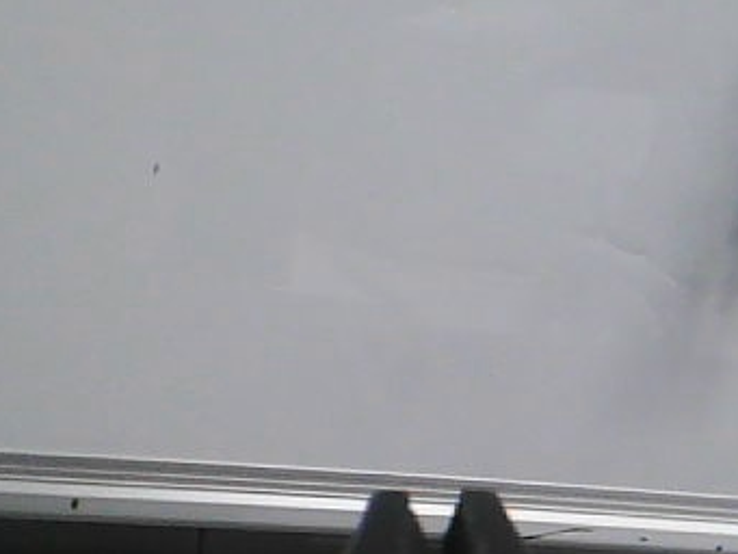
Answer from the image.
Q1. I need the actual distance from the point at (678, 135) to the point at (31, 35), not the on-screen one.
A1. 160 mm.

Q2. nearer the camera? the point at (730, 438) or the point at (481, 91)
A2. The point at (481, 91).

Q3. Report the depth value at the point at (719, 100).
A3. 270 mm.

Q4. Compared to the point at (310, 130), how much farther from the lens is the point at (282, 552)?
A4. 61 mm.

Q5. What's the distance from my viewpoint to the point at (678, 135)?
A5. 273 mm.

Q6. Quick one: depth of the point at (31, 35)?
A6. 253 mm.

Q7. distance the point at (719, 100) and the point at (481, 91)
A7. 62 mm.

